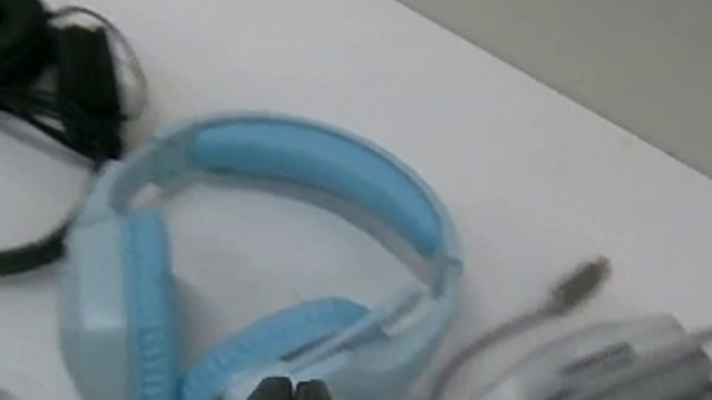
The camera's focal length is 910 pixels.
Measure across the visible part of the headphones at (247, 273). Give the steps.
Physical span ≈ 20.9 cm
Opposite edges: (63, 313), (454, 229)
Apparent span = √((454 - 63)² + (313 - 229)²) = 400 px
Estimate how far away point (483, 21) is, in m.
0.62
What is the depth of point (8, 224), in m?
0.51
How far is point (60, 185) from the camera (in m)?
0.53
